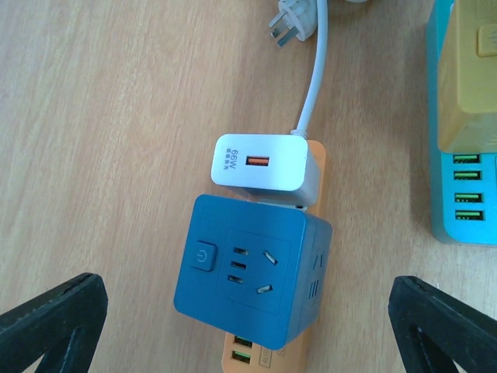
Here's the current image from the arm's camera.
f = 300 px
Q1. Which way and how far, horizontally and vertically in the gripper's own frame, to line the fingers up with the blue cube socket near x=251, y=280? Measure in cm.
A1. 0.1 cm to the right / 2.4 cm down

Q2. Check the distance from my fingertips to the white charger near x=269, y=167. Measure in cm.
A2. 7.2 cm

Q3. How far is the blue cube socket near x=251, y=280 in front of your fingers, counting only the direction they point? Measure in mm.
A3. 31 mm

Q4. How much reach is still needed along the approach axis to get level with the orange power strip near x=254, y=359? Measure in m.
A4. 0.049 m

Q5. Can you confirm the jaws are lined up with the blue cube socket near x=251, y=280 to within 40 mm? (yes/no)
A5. yes

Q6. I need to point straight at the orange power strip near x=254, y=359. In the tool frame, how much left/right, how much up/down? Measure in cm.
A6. 0.4 cm to the right / 10.6 cm down

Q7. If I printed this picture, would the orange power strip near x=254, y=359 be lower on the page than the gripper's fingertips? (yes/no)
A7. yes

